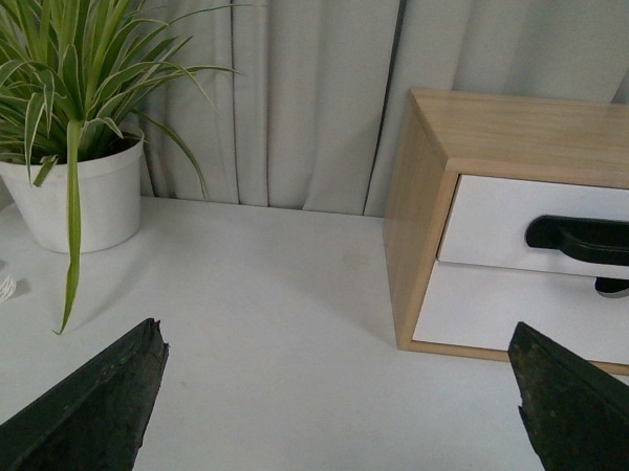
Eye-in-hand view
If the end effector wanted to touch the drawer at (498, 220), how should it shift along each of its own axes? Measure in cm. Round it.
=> 16 to the right, 7 down, 23 forward
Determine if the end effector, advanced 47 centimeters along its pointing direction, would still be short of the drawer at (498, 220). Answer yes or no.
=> No
